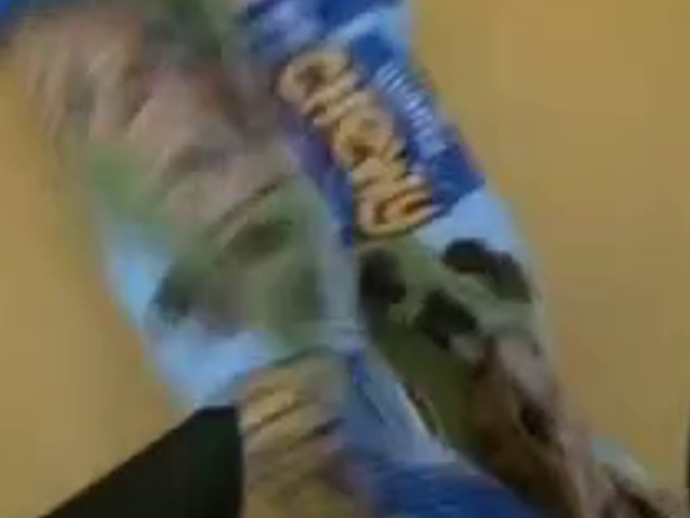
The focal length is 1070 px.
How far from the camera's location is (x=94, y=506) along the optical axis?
81 mm

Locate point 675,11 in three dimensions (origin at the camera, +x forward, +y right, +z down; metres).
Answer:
(0.180, 0.056, -0.042)

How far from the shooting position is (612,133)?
174mm

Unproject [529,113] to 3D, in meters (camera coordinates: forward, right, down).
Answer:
(0.175, 0.030, -0.024)

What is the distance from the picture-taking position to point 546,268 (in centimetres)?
16.6

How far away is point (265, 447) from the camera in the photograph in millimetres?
134

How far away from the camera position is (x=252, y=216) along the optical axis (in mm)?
144

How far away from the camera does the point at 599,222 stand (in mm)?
169

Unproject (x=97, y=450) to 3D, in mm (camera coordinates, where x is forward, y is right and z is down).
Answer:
(160, -37, 28)

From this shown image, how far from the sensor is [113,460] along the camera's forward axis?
159 mm

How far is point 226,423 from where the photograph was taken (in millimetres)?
101

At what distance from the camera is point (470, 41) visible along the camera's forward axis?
17.9 centimetres
